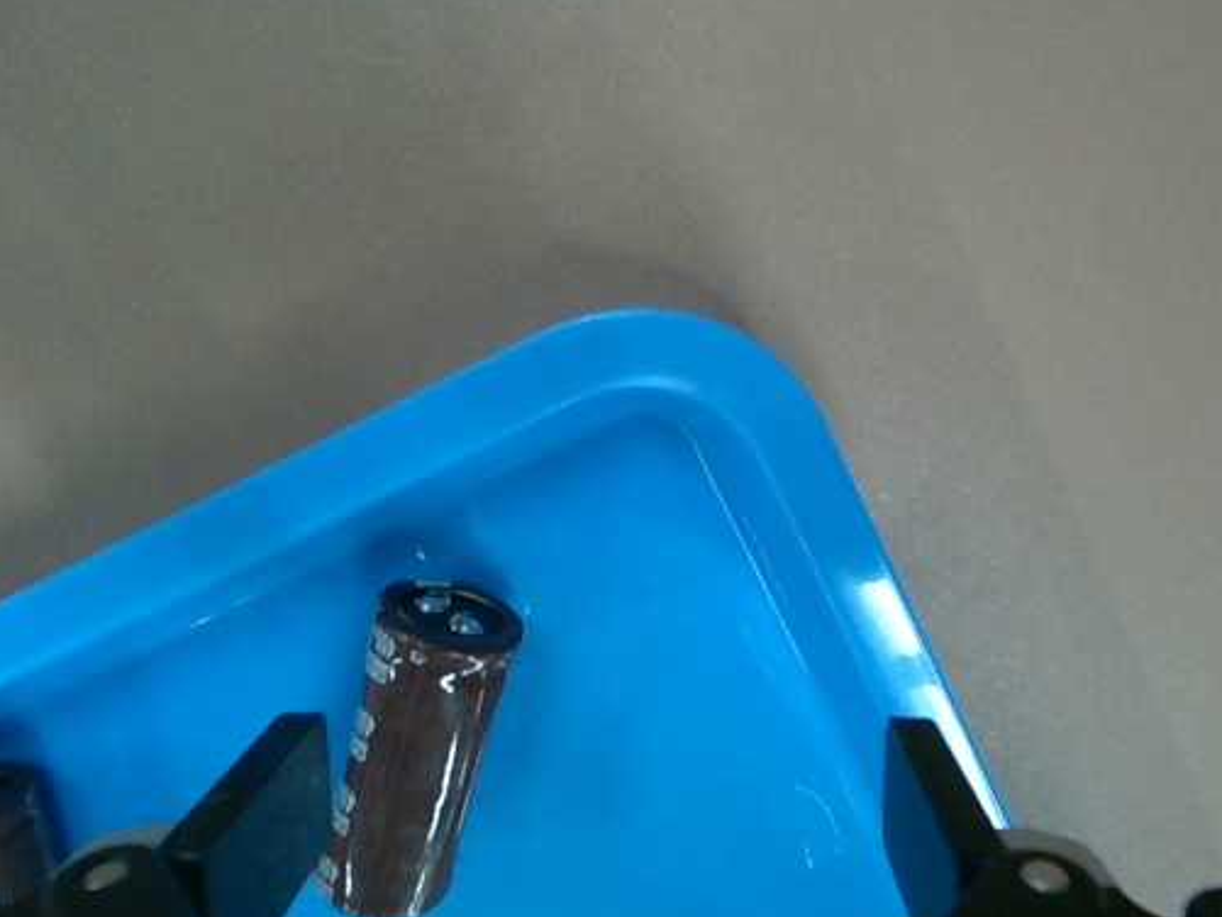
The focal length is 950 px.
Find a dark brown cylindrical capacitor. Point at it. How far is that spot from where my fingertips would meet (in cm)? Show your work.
Where the fingertips would meet: at (607, 767), depth ≈ 16.4 cm
Dark brown cylindrical capacitor: at (445, 642), depth ≈ 17.3 cm
Ahead = object depth − fingertip depth = 17.3 − 16.4 = 0.9 cm
Right of the fingertips ≈ -3.0 cm
Down from the fingertips ≈ -2.0 cm
Distance = √(ahead² + right² + down²) = √(0.9² + (-3.0)² + (-2.0)²) = 3.7 cm
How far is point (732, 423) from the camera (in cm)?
16.7
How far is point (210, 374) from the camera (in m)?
0.193
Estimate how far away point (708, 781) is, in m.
0.211
